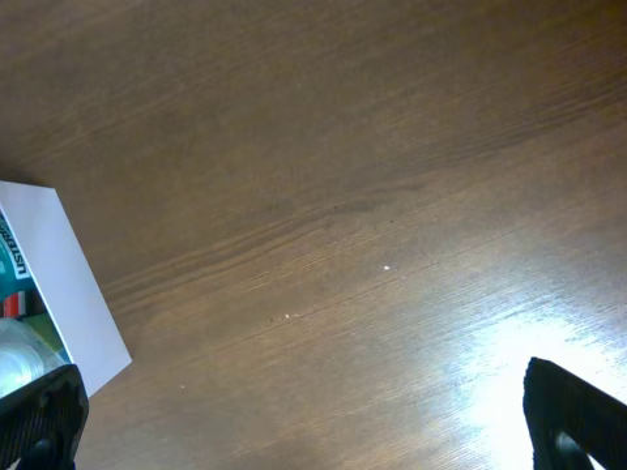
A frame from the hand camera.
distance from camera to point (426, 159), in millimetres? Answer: ~421 mm
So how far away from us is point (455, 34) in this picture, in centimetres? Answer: ~42 cm
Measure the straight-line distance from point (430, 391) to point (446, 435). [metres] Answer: ~0.05 m
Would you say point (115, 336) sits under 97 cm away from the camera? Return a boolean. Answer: true
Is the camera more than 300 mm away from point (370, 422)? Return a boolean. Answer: true
